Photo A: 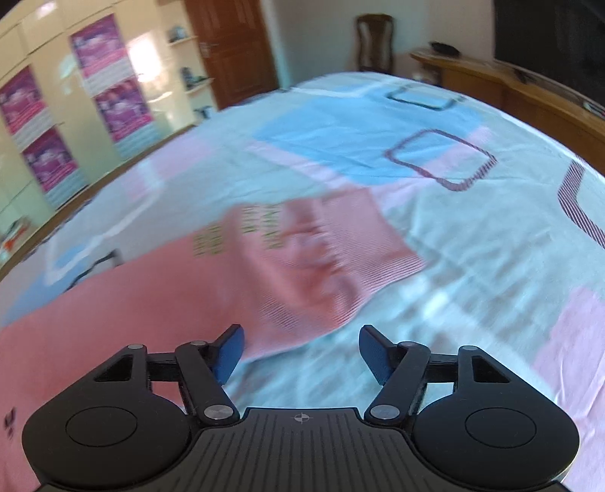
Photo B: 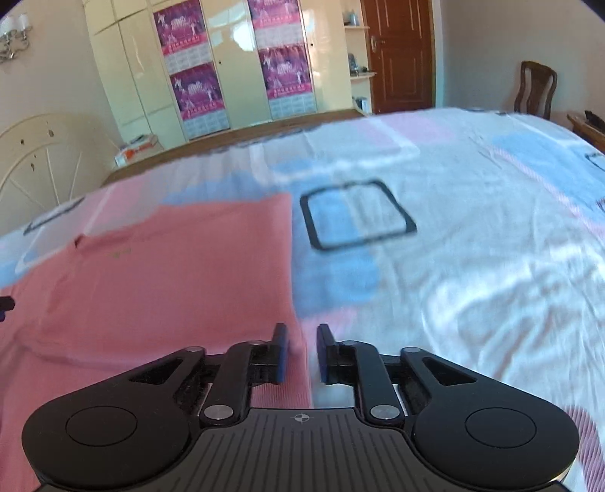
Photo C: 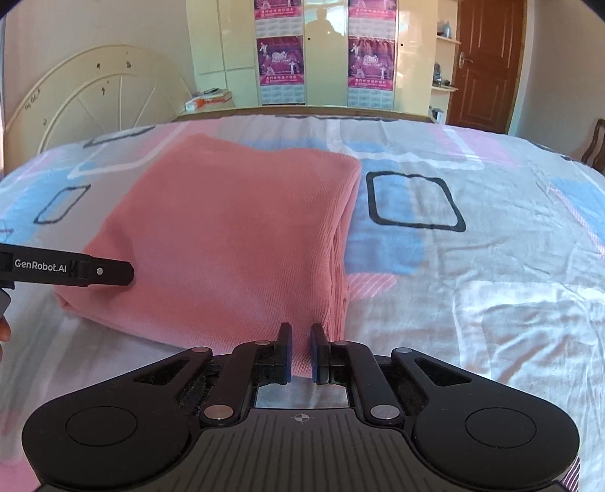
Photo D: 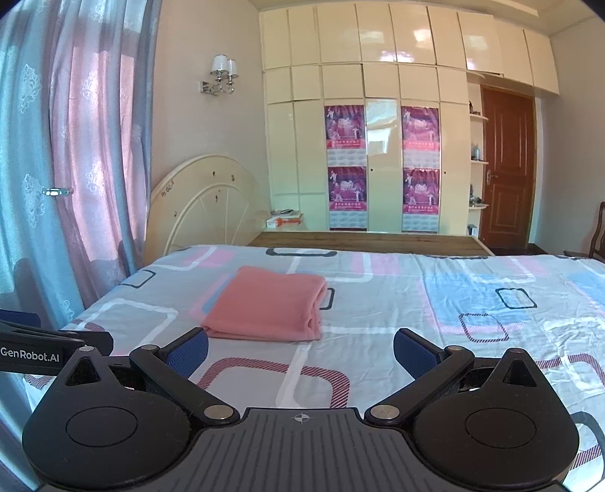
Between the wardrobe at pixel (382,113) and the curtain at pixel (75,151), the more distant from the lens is the wardrobe.
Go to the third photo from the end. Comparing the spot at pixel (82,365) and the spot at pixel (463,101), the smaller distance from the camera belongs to the spot at pixel (82,365).
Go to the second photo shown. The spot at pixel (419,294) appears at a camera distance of 20.3 centimetres.
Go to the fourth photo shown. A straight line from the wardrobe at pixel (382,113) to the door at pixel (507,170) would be 190.0 centimetres long.
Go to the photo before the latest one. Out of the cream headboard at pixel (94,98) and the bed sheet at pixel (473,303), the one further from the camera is the cream headboard.
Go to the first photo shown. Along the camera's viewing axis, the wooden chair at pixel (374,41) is 185.3 centimetres out.
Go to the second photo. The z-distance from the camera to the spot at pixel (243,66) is 199.7 centimetres.
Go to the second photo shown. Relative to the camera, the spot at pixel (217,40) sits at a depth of 179.4 centimetres.
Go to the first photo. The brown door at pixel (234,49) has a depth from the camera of 256.5 centimetres.
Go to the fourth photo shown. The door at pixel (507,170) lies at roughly 284.9 centimetres from the camera.
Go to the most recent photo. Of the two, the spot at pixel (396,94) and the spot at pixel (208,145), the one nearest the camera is the spot at pixel (208,145).
